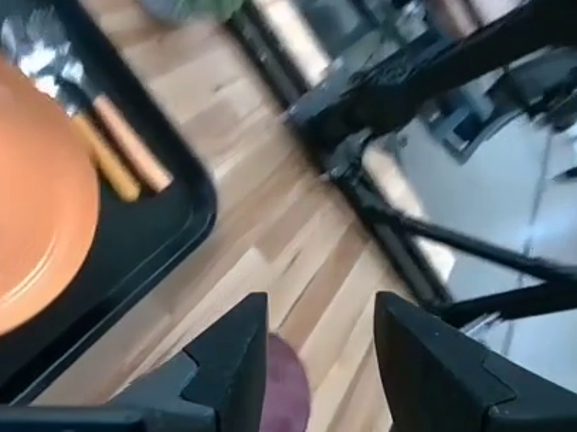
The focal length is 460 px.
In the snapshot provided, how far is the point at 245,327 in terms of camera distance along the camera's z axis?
0.273 feet

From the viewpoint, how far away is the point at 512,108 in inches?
66.43

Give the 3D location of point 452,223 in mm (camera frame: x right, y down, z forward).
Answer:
(1020, 46, 2854)

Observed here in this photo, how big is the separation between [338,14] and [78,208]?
7.699ft

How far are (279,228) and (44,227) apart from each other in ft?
0.94

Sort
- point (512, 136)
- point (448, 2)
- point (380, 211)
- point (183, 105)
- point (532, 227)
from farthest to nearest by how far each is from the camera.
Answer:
point (512, 136)
point (532, 227)
point (448, 2)
point (380, 211)
point (183, 105)

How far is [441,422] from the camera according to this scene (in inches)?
2.81

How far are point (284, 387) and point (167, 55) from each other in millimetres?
426

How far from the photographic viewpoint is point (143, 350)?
0.42 m

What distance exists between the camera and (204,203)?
1.675 feet

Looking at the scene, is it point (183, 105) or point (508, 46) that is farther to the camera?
point (183, 105)

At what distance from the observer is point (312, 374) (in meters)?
0.55

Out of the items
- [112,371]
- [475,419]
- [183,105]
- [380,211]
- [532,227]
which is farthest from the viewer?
[532,227]

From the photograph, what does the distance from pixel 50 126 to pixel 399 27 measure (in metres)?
2.34

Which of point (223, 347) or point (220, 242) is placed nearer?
point (223, 347)

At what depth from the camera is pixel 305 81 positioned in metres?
0.71

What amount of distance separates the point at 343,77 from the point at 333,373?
463 mm

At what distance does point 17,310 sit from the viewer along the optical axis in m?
0.34

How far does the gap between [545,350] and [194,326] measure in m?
3.49

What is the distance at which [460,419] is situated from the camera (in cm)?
6.6

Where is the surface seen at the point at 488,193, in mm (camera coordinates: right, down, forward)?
(1467, -164, 3381)

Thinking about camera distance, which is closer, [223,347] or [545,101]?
[223,347]

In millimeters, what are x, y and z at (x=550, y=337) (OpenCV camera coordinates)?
(1965, 915, 3395)
